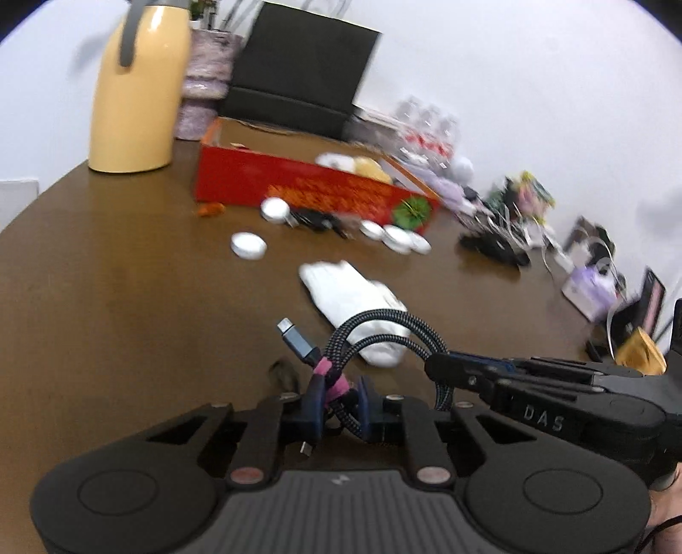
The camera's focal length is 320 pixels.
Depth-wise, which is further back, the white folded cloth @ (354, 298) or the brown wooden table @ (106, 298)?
Between the white folded cloth @ (354, 298) and the brown wooden table @ (106, 298), the object deeper in the scene is the white folded cloth.
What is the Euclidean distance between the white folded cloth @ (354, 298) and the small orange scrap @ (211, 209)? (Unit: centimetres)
The distance from the white folded cloth @ (354, 298) to the small orange scrap @ (211, 209) is 18.8 centimetres.
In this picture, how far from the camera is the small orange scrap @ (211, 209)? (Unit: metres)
The small orange scrap @ (211, 209) sits 0.309 metres from the camera.
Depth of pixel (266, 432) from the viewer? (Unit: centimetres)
In this image, the depth of pixel (266, 432) is roughly 7.7 centimetres.
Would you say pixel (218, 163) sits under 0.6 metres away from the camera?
Yes
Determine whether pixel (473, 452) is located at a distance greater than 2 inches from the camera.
Yes
